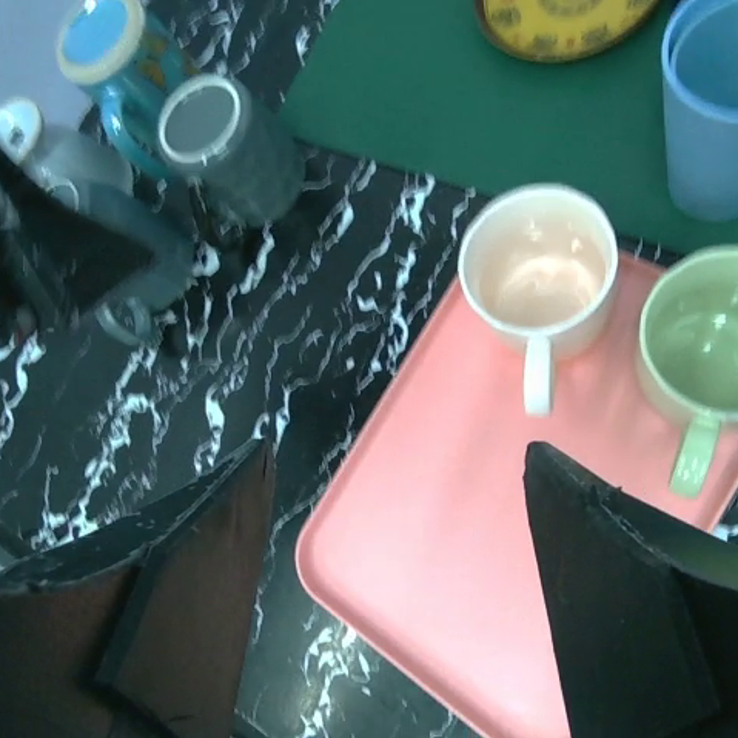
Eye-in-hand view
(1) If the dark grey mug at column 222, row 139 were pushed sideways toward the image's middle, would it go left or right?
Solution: Right
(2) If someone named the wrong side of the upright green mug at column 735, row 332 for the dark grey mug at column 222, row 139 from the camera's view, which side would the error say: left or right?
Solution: Right
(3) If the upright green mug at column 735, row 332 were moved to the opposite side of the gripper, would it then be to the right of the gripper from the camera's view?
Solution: No
